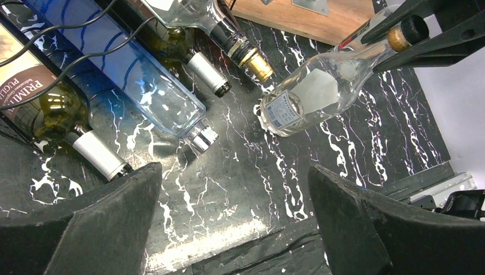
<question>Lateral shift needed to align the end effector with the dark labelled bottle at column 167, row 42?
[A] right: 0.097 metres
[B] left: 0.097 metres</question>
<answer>B</answer>
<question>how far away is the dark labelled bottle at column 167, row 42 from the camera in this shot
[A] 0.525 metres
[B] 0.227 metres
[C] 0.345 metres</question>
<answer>C</answer>
